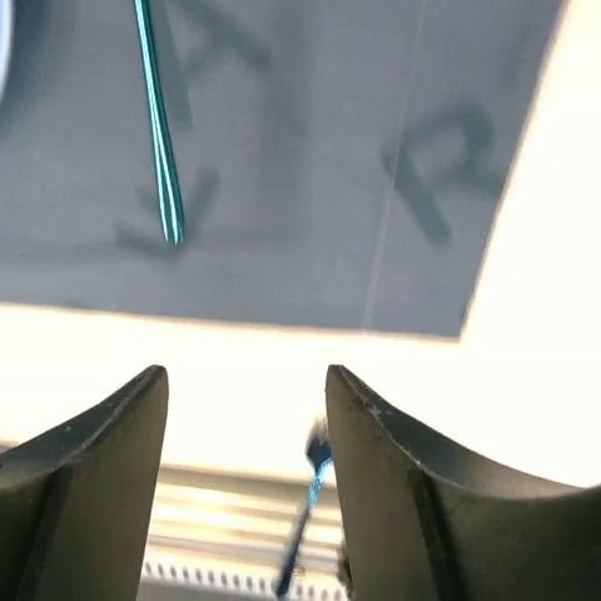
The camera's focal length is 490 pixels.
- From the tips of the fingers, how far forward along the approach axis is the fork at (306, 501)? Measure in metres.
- 0.037m
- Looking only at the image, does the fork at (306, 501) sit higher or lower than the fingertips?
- lower
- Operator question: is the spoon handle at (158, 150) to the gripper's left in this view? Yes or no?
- yes
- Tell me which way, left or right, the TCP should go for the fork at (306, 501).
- right
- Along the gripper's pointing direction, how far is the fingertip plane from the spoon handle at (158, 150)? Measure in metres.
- 0.115m
